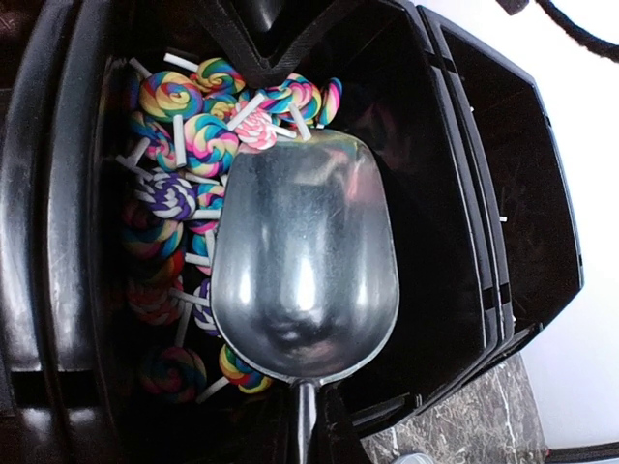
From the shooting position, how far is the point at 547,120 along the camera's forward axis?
0.162 meters

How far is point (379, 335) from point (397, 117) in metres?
0.082

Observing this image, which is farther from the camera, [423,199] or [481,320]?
[423,199]

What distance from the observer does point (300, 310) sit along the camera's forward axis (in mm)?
94

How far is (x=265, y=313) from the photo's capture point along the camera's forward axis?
94 millimetres

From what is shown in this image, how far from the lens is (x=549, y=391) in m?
0.487

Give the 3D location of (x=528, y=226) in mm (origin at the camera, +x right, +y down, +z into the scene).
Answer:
(150, -4, 182)

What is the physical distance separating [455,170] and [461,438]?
0.359 metres

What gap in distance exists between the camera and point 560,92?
34.5 cm

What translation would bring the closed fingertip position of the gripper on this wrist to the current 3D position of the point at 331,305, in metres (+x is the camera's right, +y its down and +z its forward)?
(0.009, -0.031, 0.001)

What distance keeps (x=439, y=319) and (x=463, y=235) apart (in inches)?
1.24

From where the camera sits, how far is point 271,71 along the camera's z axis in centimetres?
11.7

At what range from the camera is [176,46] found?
0.359 feet

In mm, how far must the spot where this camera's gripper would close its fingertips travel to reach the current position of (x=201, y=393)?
48

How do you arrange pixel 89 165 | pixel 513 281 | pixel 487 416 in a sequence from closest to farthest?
pixel 89 165 → pixel 513 281 → pixel 487 416

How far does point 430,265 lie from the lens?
0.111 m

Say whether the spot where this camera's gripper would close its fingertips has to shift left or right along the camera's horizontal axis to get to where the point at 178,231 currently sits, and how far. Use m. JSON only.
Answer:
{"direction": "left", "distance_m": 0.043}

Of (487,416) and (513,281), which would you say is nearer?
(513,281)

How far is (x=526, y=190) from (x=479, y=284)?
0.135m

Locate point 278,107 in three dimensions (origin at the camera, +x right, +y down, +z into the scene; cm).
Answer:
(-0.8, -4.6, 11.7)

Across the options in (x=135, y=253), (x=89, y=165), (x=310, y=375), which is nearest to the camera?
(x=89, y=165)

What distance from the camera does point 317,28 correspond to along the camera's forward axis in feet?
0.333

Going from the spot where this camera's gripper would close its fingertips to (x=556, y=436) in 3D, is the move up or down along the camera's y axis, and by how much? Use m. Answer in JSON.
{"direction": "down", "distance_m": 0.413}

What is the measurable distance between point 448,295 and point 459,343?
1.7 centimetres

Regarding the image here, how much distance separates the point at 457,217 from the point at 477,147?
2.7 cm

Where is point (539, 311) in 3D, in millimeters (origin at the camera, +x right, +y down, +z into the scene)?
(156, 52, 173)
